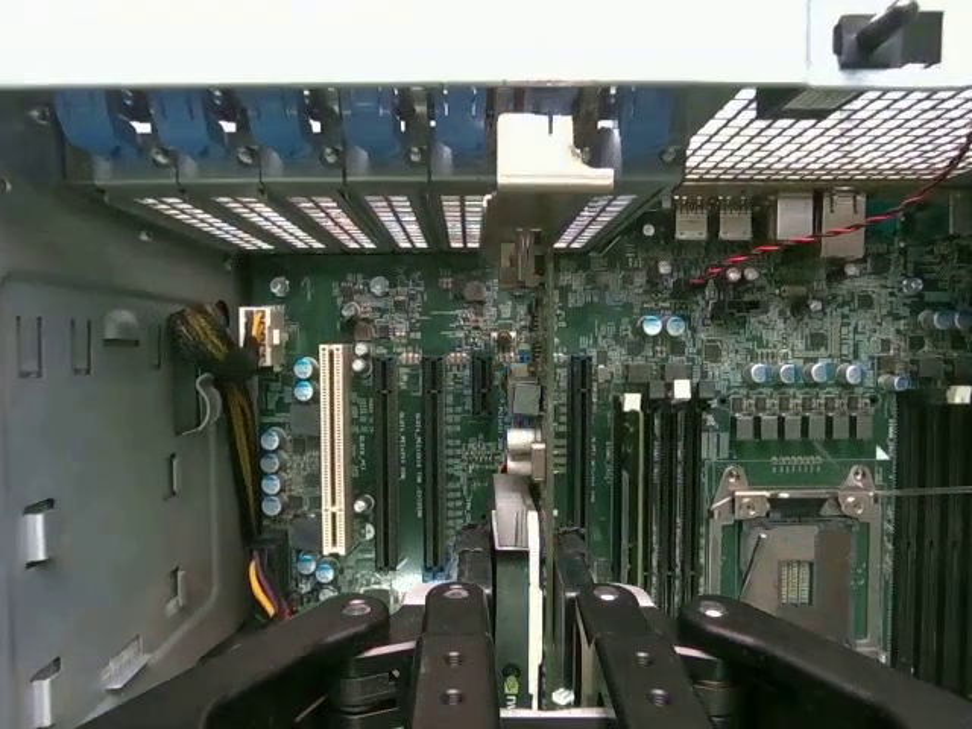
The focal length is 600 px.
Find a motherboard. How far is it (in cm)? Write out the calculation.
Location: (700, 413)
Edges: (261, 435), (927, 435)
Span in the image = 927 - 261 = 666 px
True span: about 28.1 cm
Distance from the camera = focal length * true span / span in the image = 600 * 28.1 / 666 = 25.3 cm
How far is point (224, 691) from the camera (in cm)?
7.7
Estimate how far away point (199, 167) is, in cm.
14.1
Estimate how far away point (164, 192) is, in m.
0.148
